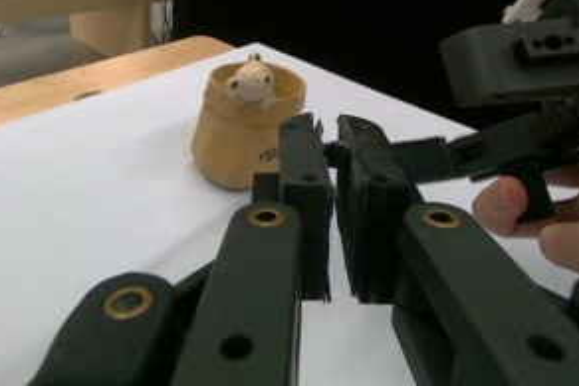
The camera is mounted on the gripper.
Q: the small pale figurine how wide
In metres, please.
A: 0.030 meters
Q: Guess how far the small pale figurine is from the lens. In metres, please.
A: 0.280 meters
